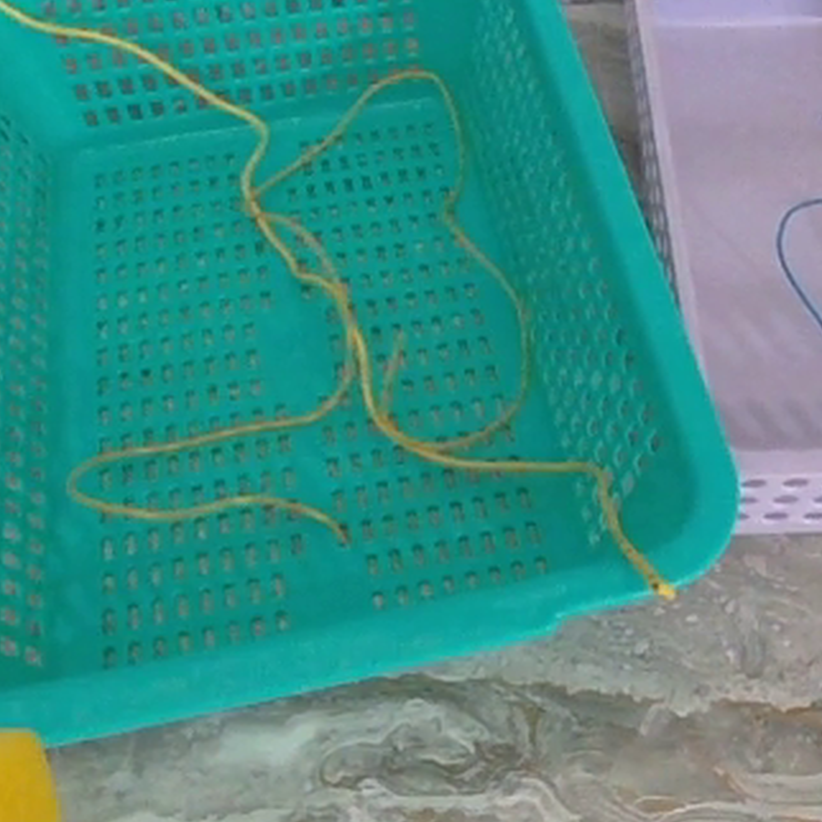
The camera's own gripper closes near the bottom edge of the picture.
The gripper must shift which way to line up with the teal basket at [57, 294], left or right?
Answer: Left.
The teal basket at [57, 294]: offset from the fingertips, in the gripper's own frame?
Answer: Left by 21.7 cm, down by 7.0 cm, forward by 34.6 cm.
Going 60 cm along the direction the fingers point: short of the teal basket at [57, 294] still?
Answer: No.
